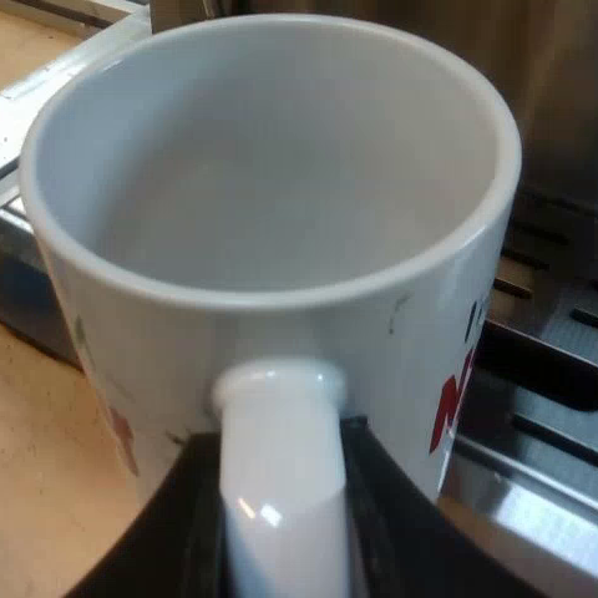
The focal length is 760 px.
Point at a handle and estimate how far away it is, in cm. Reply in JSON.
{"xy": [278, 405], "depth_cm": 10.4}
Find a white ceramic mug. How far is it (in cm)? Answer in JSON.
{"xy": [268, 198], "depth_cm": 18.0}
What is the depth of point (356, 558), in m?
0.087
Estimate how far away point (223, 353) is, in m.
0.109
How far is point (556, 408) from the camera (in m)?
0.225
